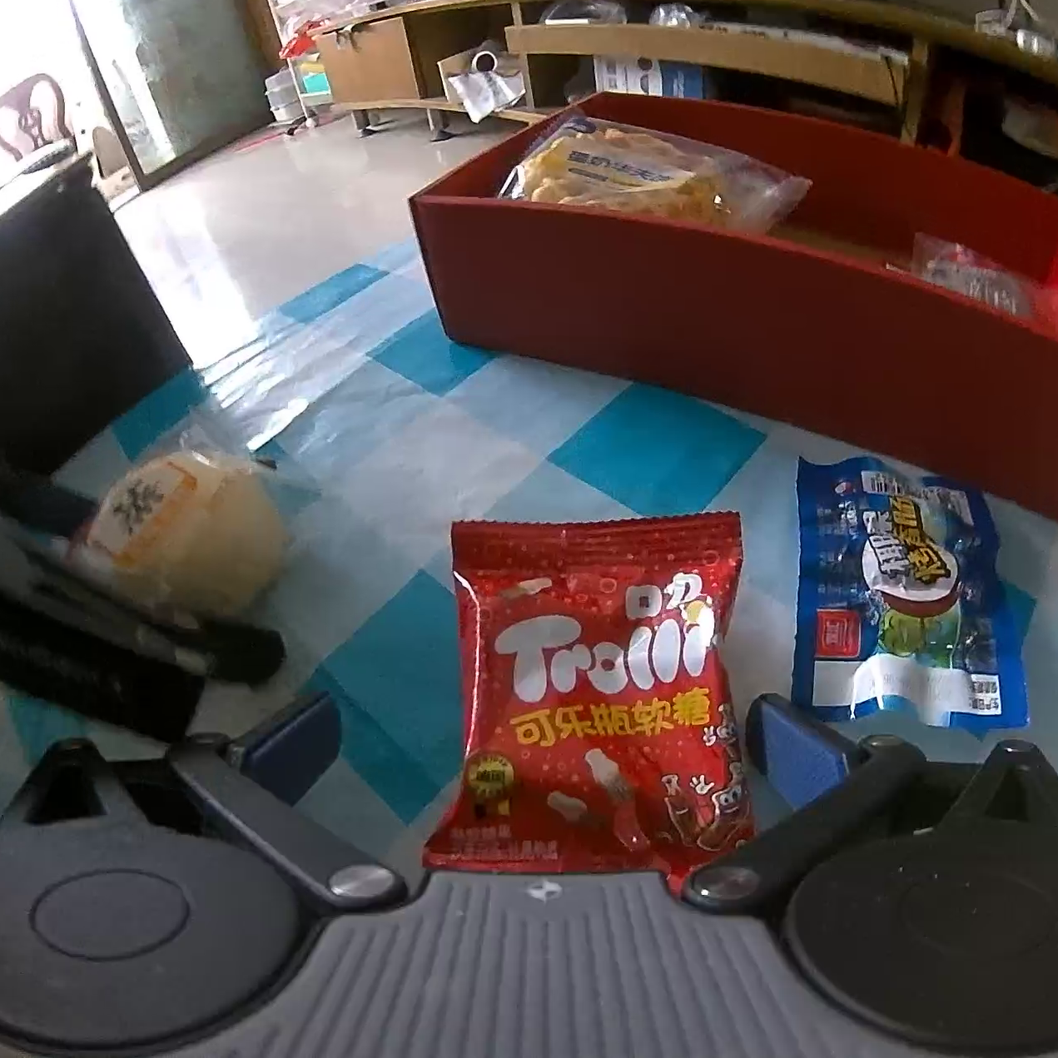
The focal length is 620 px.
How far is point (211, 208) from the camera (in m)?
1.385
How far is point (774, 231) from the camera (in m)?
0.289
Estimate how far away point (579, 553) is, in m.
0.141
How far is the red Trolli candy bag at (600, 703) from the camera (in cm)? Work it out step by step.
True size ≈ 5.5 cm
Endpoints: (465, 709), (729, 699)
Size in the image = √((729 − 465)² + (709 − 699)²) = 264 px
Distance = focal length × true size ÷ size in the image = 620 × 5.5 ÷ 264 = 12.9 cm
